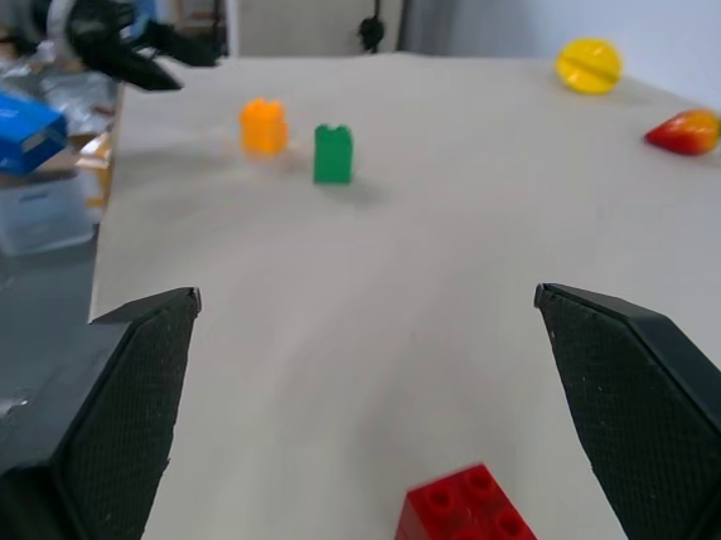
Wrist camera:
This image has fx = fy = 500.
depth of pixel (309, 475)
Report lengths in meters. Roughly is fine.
0.20 m
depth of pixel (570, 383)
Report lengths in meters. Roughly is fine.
0.09 m
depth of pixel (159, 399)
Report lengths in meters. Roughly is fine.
0.08 m
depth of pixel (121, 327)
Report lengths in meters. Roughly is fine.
0.07 m
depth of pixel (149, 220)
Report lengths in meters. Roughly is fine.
0.34 m
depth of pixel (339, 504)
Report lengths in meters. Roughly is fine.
0.19 m
